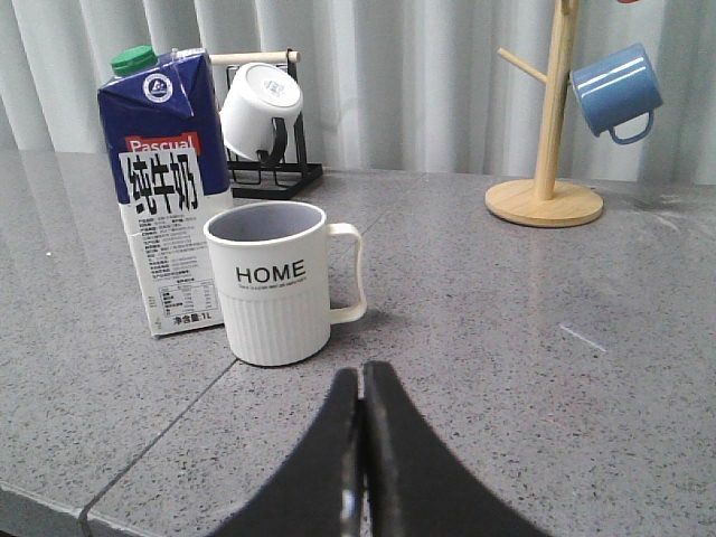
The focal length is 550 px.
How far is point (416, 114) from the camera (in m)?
0.829
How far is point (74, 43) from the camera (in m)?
0.998
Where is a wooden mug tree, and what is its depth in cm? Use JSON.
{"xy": [540, 201], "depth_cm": 62.8}
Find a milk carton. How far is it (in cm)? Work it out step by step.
Pixel: (158, 106)
Edge pixels: (147, 47), (196, 326)
Size in the image = √((196 - 147)² + (326 - 47)²) = 283 px
True size ≈ 20.7 cm
Distance = focal length · true size / size in the image = 550 · 20.7 / 283 = 40.2 cm
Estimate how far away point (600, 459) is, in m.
0.300
